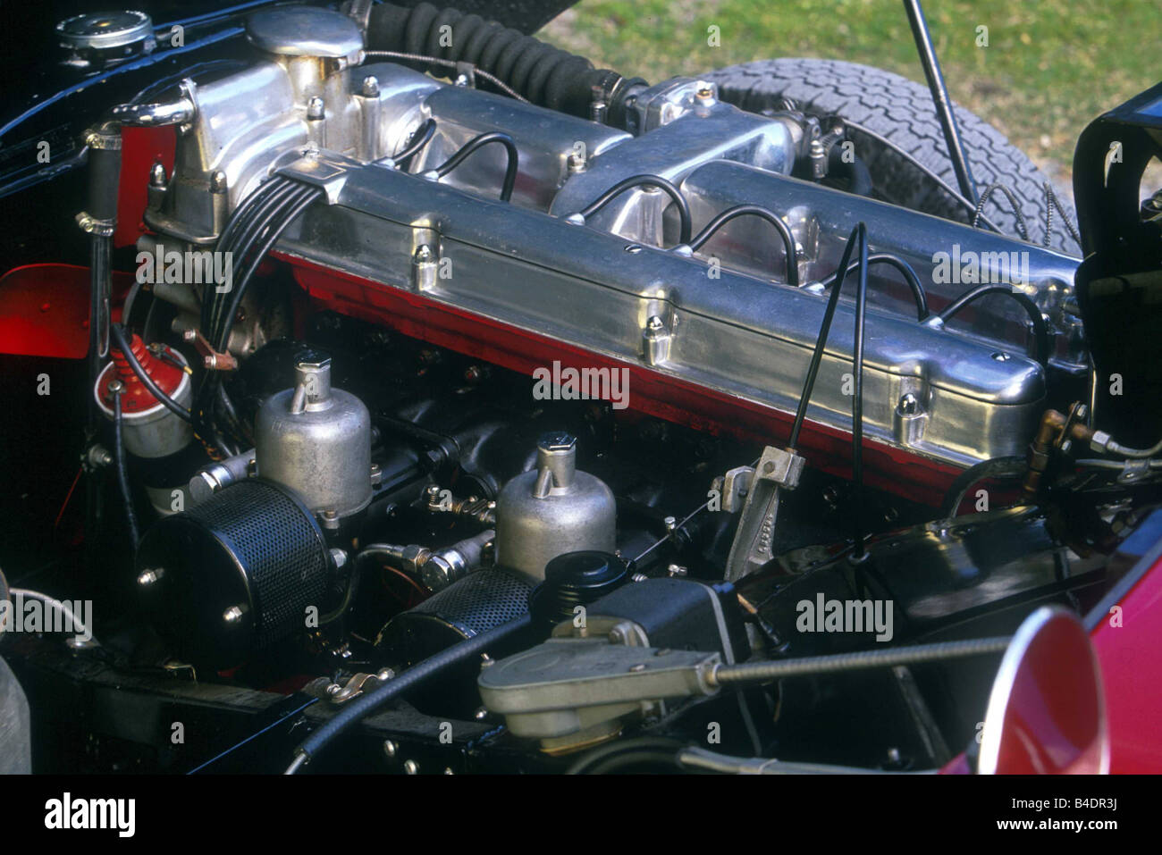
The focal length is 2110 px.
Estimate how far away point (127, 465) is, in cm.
194.1
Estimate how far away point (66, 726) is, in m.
1.815
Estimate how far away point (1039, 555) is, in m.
1.507
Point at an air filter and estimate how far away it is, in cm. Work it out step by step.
Position in the image: (232, 572)
Opposite edges: (155, 623), (314, 521)
Size in the image = √((314 − 155)² + (623 − 521)²) = 189 px
True size ≈ 15.3 cm
Depth = focal length × true size ÷ size in the image = 2110 × 15.3 ÷ 189 = 170.8 cm
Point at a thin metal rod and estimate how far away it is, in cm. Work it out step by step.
Position in the image: (854, 661)
Opposite edges: (708, 675), (1007, 642)
Size in the image = √((1007 − 708)² + (675 − 642)²) = 301 px
True size ≈ 18.4 cm
Depth = focal length × true size ÷ size in the image = 2110 × 18.4 ÷ 301 = 129.0 cm
